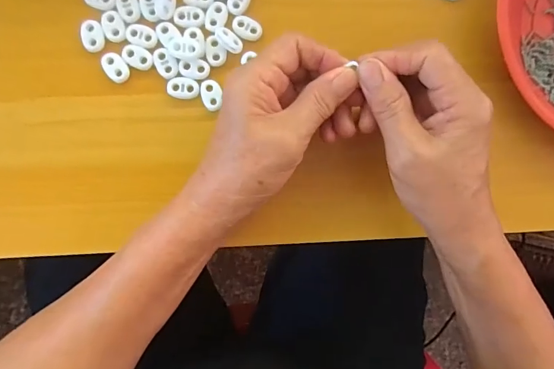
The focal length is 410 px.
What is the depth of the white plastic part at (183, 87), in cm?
29.3
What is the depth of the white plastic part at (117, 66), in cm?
29.0
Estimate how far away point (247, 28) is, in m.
0.297
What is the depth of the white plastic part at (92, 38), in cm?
28.8
